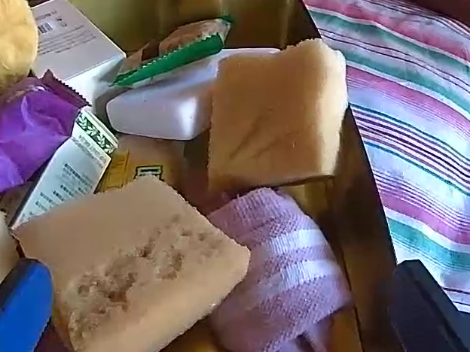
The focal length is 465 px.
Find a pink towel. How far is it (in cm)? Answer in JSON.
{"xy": [281, 275], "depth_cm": 16.7}
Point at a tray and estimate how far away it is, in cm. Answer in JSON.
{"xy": [373, 211], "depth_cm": 18.6}
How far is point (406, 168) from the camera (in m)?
0.263
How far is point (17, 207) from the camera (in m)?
0.190
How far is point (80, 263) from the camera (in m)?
0.149
